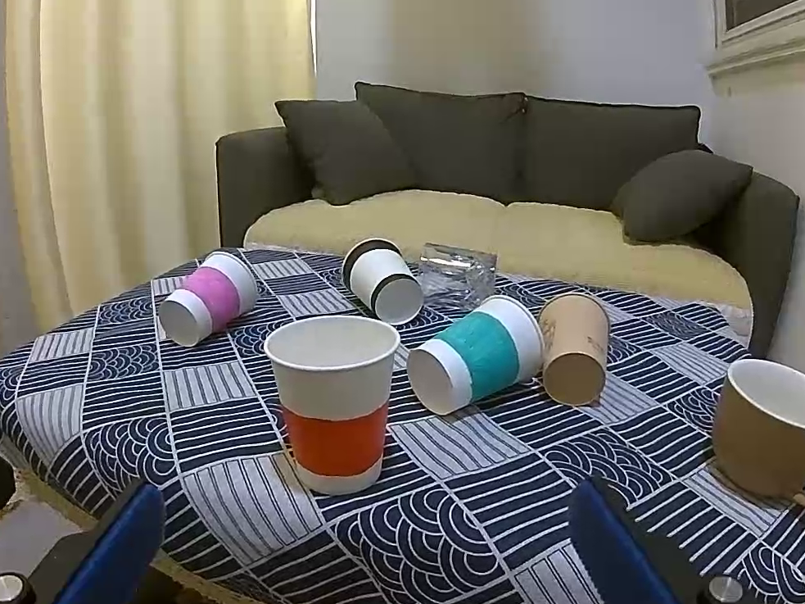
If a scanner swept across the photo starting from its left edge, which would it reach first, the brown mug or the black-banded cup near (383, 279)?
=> the black-banded cup
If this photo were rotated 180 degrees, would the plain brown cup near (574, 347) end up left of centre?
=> yes
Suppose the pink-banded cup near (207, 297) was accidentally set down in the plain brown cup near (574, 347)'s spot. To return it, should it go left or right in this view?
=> left
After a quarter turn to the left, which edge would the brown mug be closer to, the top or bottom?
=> top
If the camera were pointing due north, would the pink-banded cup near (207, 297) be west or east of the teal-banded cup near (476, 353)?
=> west
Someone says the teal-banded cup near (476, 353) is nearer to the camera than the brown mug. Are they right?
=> no
